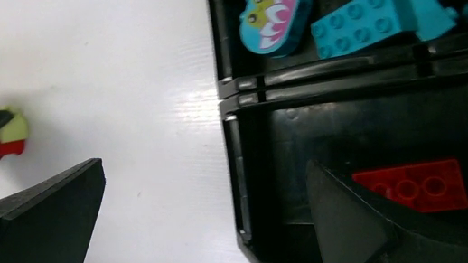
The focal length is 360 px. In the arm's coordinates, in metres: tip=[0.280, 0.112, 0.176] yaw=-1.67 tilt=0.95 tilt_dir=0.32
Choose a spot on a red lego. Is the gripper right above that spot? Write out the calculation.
Red lego: at (427, 187)
Spot straight below the gripper: (309, 140)
Offset right in the image ≈ 0.083 m
Offset up in the image ≈ -0.025 m
Image right, in the arm's axes = (cos(yaw), sin(yaw)) = (cos(-1.67), sin(-1.67)) = (-0.099, -0.995)
Image up, in the arm's axes = (-sin(yaw), cos(yaw)) = (0.995, -0.099)
Move = offset right · image right + offset up · image up = 0.083 · (-0.099, -0.995) + (-0.025) · (0.995, -0.099) = (-0.033, -0.080) m
New position = tip + move = (0.280, 0.112) + (-0.033, -0.080) = (0.247, 0.032) m
Length of the move = √((-0.033)² + (-0.080)²) = 0.087 m
Lined up (within 0.02 m)? 0.087 ≥ 0.02, so no
